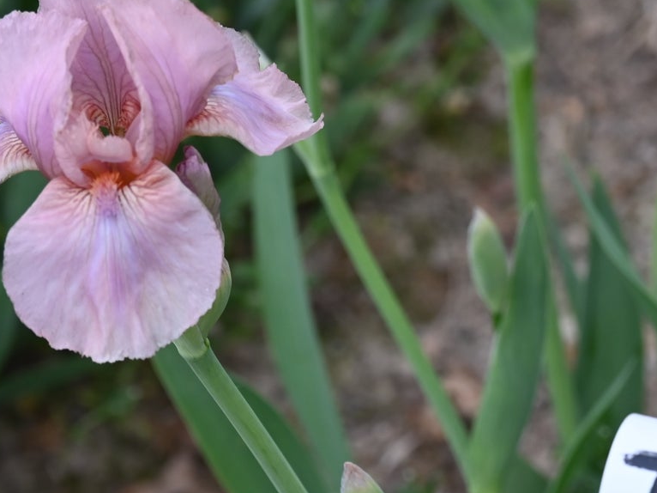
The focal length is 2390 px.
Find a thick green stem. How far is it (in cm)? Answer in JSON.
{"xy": [537, 203], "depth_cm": 62.7}
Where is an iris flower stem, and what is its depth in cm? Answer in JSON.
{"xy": [418, 368], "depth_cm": 62.4}
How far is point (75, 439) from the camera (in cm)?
86.7
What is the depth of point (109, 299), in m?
0.415
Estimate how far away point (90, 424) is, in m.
0.868
